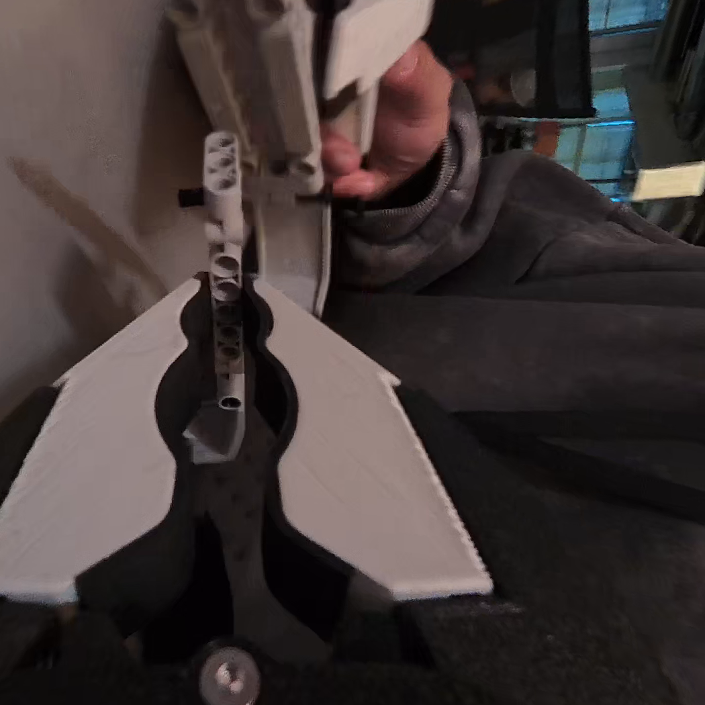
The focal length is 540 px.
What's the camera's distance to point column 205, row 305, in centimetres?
Close to 11.7 centimetres.

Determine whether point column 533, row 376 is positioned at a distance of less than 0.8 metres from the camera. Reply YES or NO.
YES

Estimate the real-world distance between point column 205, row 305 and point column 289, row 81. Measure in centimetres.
About 5.6 centimetres.

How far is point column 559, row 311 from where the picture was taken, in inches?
16.4 inches.

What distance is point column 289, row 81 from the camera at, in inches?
I'd estimate 4.8 inches.

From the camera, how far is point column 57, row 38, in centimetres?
Roughly 15.3 centimetres.

